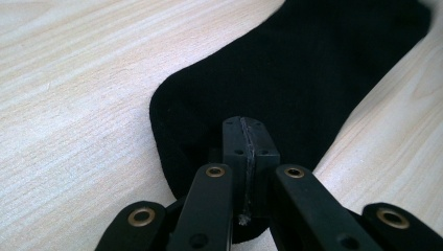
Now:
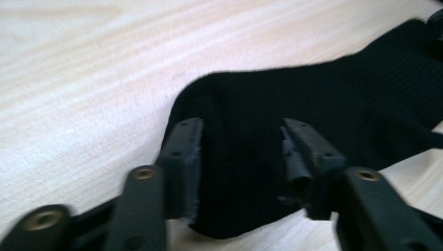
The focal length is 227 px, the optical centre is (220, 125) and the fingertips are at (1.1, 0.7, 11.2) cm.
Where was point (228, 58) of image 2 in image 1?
[175, 48]
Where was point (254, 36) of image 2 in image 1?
[205, 22]
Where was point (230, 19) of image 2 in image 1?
[177, 6]
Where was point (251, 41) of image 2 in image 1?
[201, 27]
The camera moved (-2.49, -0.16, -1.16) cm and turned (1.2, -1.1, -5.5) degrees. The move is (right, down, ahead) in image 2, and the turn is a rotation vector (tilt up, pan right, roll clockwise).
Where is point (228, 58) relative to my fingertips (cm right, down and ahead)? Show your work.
Same point in image 1: (175, 48)
Lens distortion: small
With the camera's turn undone = (175, 48) rotated by (-1.2, 1.1, 5.5) degrees = (187, 50)
Shift in x = 187 - 228 = -41 px
Pixels from centre = 187 - 220 = -33 px
Depth = (focal length * move right - pixels from centre * move ahead) / shift = (227 * (-2.49) - (-33) * (-1.16)) / (-41) = (-565.23 - 38.28) / (-41) = -603.51 / (-41) = 14.7 cm
Right of the camera = (x - centre x) * depth / focal length = (228 - 220) * 14.7 / 227 = 0.5 cm
Down from the camera = (y - centre y) * depth / focal length = (58 - 125) * 14.7 / 227 = -4.3 cm
Offset = (right, down, depth) - fingertips = (0.5, -4.3, 14.7) - (1.1, 0.7, 11.2) = (-0.6, -5.0, 3.5) cm
Between the fingers? no
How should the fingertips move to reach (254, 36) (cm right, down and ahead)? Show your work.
Same point in image 1: (205, 22)
Lens distortion: small
With the camera's turn undone = (205, 22) rotated by (-1.2, 1.1, 5.5) degrees = (219, 27)
Shift in x = 219 - 254 = -35 px
Pixels from centre = 219 - 220 = -1 px
Depth = (focal length * move right - pixels from centre * move ahead) / shift = (227 * (-2.49) - (-1) * (-1.16)) / (-35) = (-565.23 - 1.16) / (-35) = -566.39 / (-35) = 16.2 cm
Right of the camera = (x - centre x) * depth / focal length = (254 - 220) * 16.2 / 227 = 2.4 cm
Down from the camera = (y - centre y) * depth / focal length = (36 - 125) * 16.2 / 227 = -6.4 cm
Offset = (right, down, depth) - fingertips = (2.4, -6.4, 16.2) - (1.1, 0.7, 11.2) = (1.3, -7.1, 5.0) cm
Between the fingers? no
